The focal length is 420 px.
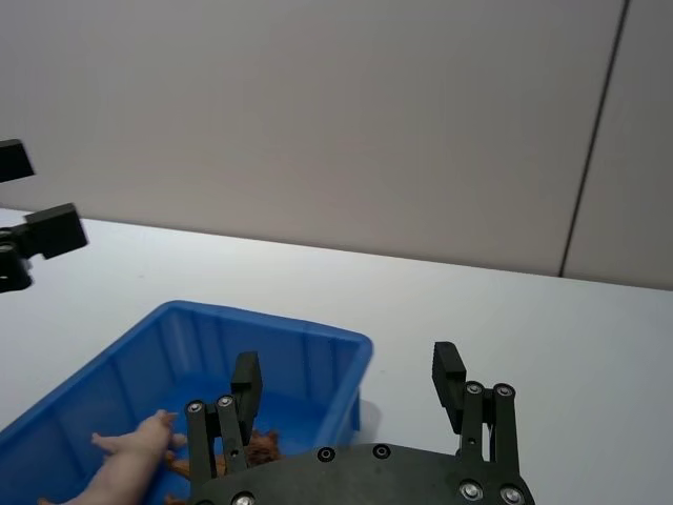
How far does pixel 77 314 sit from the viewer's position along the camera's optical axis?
0.461 meters

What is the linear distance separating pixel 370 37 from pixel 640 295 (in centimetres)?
41.6

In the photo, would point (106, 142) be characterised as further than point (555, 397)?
Yes

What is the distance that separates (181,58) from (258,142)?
0.145 meters

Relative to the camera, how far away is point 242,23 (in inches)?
19.44

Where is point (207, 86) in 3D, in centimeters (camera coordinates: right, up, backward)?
(-16.7, 21.8, -54.0)

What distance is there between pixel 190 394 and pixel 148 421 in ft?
0.184

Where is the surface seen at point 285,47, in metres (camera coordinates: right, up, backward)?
(-0.059, 0.244, -0.490)

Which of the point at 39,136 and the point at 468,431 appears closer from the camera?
the point at 468,431

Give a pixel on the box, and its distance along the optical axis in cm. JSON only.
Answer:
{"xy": [264, 317], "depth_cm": 31.7}

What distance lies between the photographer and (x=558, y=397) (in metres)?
0.333

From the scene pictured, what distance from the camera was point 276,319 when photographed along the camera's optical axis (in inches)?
12.37

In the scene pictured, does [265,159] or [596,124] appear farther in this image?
[265,159]

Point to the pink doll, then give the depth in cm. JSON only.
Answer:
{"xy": [131, 463], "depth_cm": 25.5}

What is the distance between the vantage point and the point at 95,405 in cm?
27.4

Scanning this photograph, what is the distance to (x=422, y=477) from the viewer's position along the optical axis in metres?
0.097

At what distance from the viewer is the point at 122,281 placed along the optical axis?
0.518 m

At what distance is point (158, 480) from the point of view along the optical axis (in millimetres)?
272

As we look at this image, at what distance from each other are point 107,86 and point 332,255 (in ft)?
1.318
